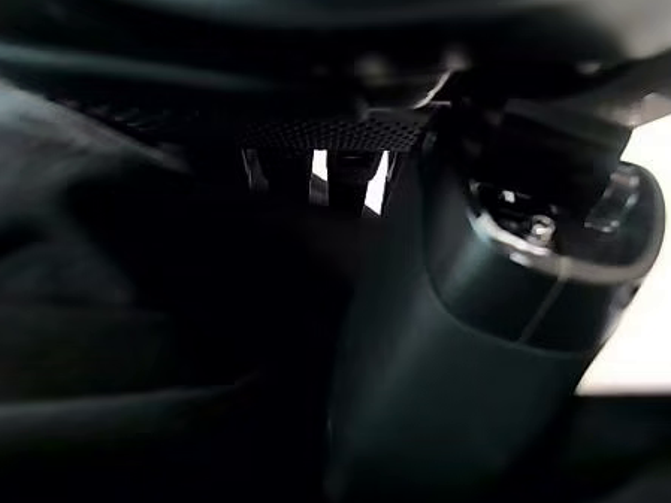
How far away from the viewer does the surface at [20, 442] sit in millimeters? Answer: That's 73 millimeters.
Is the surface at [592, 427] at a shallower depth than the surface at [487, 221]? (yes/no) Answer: No.
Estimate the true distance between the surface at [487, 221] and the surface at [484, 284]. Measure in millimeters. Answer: Somewhere around 7 millimeters.
